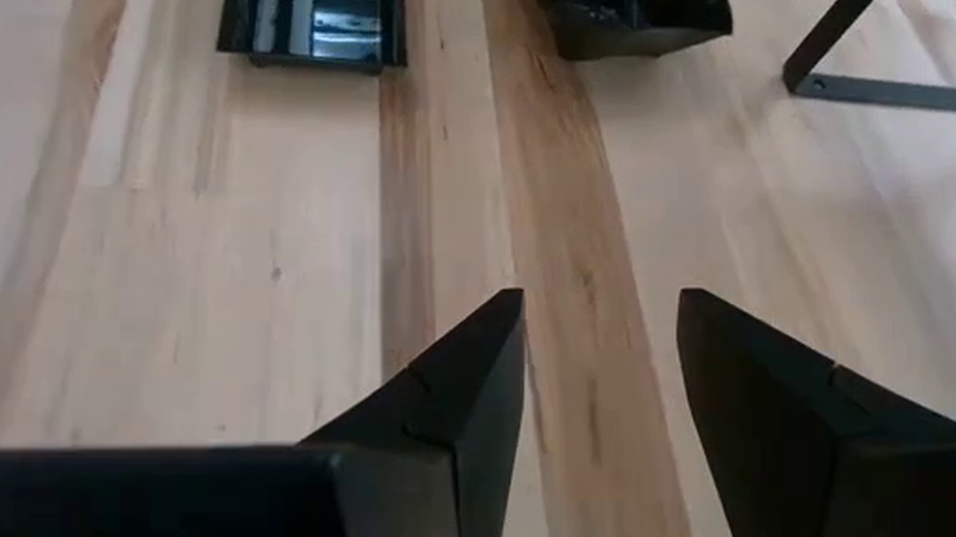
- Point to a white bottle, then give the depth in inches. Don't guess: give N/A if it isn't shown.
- N/A
